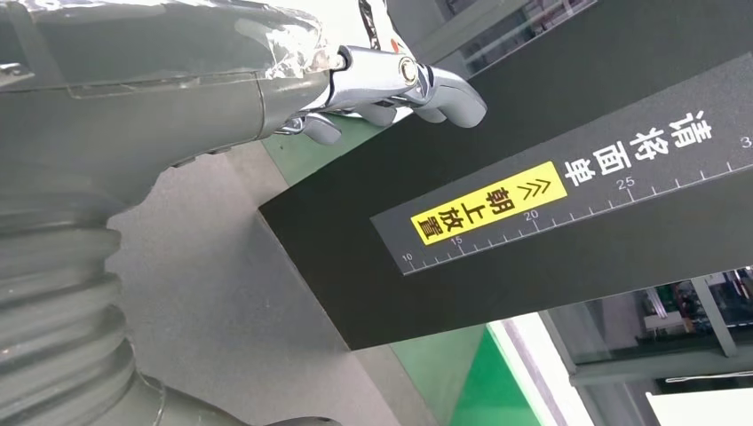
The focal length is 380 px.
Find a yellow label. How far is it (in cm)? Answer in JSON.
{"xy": [532, 188], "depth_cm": 18.8}
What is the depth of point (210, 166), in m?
0.255
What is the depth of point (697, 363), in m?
1.354
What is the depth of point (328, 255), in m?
0.264
